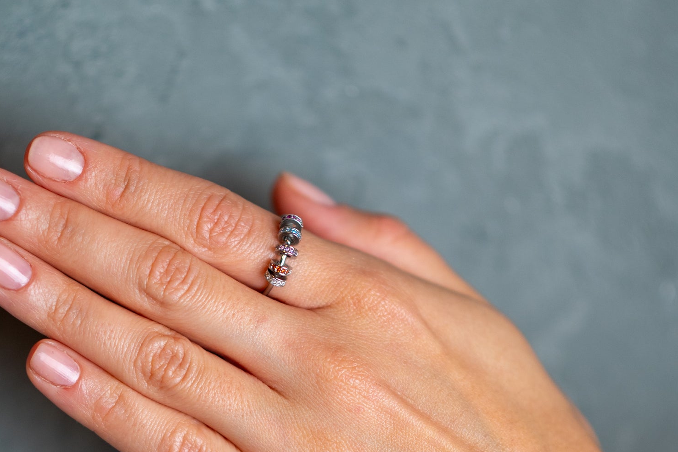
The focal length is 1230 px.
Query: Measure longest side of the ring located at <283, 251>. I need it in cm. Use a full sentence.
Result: Measured along its longest side, the ring located at <283, 251> is about 1.9 centimeters.
